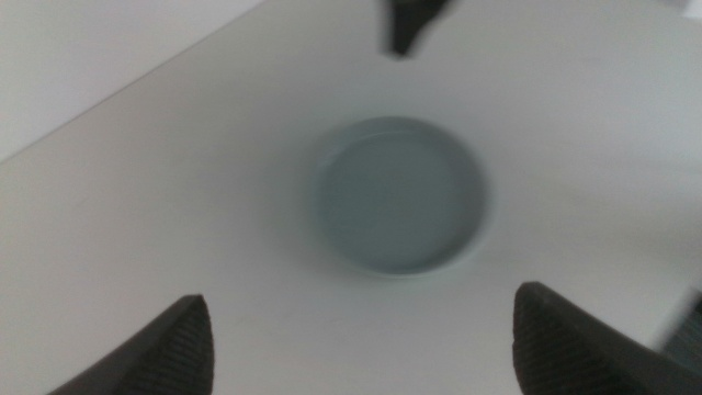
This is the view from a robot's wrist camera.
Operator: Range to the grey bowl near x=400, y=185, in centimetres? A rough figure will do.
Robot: It's roughly 53 cm from the lens.
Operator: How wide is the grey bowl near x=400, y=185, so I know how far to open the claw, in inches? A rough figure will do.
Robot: Just about 7 in.
